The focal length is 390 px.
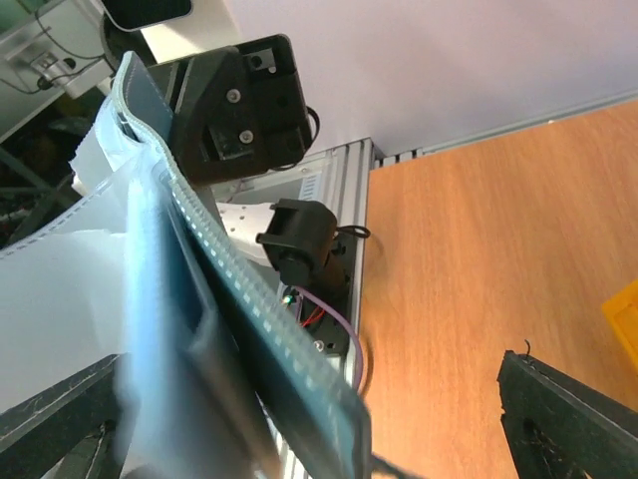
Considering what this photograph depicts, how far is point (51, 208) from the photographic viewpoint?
3277 millimetres

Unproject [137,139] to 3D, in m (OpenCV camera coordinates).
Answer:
(-0.051, -0.028, 0.111)

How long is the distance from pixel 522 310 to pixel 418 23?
412 mm

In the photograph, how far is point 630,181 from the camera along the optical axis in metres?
0.449

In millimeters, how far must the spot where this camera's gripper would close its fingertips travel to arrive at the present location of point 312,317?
418

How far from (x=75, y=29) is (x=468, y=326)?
0.823 m

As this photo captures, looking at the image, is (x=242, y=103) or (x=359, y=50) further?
(x=359, y=50)

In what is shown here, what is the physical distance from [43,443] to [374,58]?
63.3cm

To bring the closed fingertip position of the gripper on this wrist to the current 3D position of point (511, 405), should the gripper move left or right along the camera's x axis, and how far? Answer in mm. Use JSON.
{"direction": "right", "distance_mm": 43}

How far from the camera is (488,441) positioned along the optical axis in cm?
35.4

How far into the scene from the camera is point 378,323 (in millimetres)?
480

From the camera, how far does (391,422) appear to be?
1.320 ft

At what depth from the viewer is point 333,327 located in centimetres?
49.0

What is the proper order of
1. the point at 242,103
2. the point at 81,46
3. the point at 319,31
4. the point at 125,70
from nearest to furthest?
1. the point at 125,70
2. the point at 242,103
3. the point at 319,31
4. the point at 81,46

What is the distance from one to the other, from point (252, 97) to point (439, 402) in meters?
0.344

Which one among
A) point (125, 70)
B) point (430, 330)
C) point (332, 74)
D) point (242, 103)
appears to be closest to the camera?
point (125, 70)

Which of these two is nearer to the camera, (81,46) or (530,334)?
(530,334)

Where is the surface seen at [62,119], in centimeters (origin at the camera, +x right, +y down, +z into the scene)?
(-266.3, -122.9, 406.8)

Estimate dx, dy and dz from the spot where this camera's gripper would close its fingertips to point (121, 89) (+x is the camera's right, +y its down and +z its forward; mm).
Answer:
(-61, -79, 25)

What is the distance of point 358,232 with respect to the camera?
0.577 meters

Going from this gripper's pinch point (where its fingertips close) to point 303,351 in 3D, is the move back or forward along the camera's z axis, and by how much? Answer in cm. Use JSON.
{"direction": "back", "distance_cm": 2.9}

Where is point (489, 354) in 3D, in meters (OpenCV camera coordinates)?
(0.178, 0.121, 0.400)

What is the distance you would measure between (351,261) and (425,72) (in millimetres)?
319

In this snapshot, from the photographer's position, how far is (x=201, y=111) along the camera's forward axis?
0.169 m

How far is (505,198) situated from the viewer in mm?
511

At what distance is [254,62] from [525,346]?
14.38 inches

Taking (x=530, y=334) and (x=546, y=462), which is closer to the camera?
(x=546, y=462)
